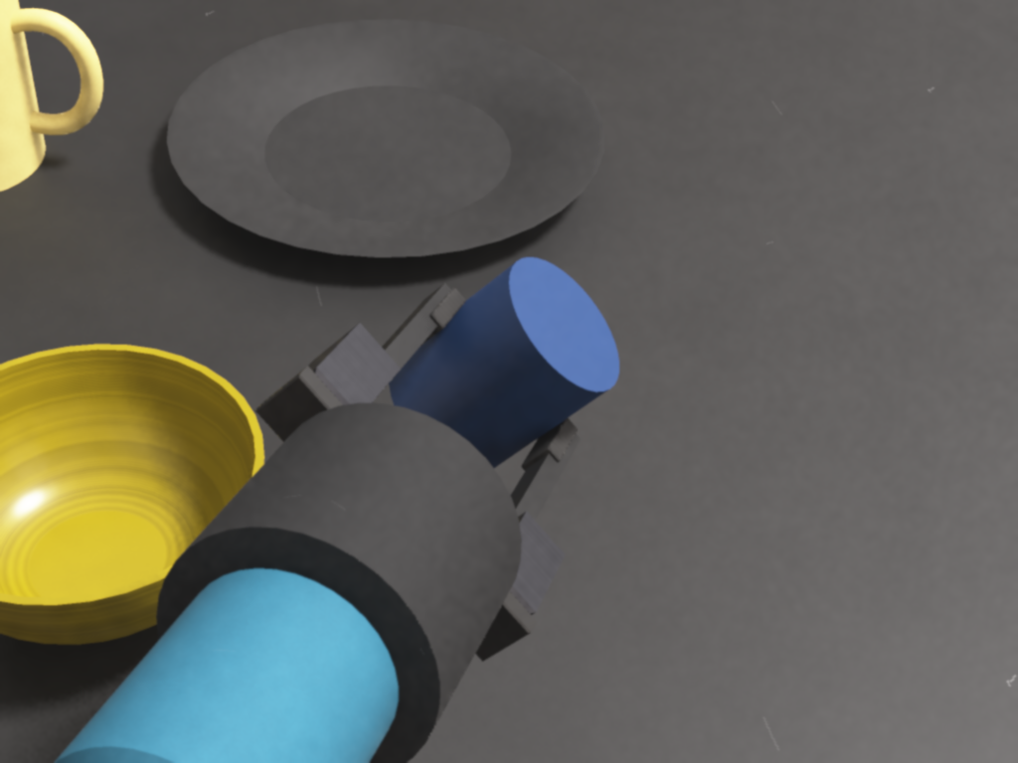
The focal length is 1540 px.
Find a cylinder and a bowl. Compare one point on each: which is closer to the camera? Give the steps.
Cylinder: at (512, 361), depth ~ 44.9 cm
Bowl: at (109, 483), depth ~ 58.0 cm
Comparison: 44.9 < 58.0
Closer: cylinder
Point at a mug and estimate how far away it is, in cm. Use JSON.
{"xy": [21, 95], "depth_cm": 71.6}
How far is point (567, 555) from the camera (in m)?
0.572
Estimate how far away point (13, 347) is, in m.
0.646
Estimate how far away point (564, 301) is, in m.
0.472
